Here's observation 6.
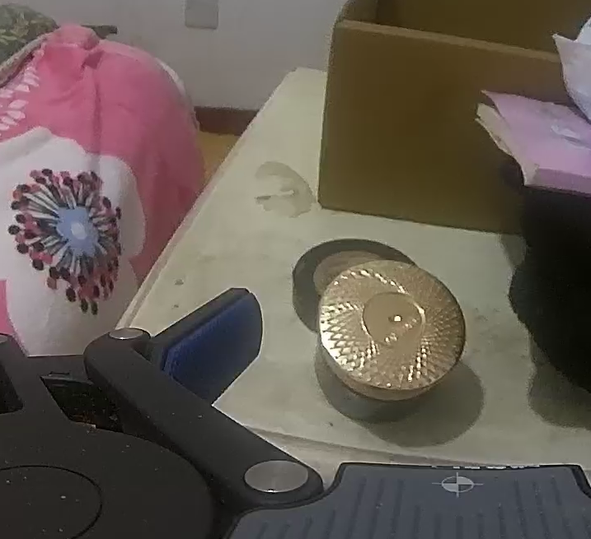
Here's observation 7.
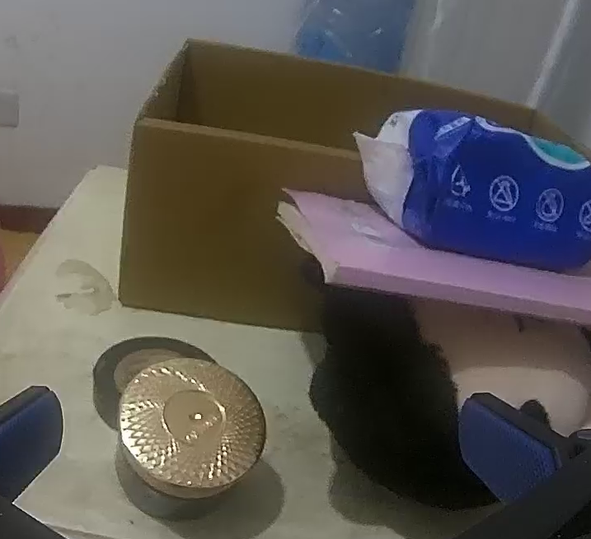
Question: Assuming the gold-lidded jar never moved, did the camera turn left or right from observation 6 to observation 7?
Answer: right

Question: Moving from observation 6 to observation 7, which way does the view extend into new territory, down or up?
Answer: up

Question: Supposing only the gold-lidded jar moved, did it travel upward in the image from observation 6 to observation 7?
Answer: no

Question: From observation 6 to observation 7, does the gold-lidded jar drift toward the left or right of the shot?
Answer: left

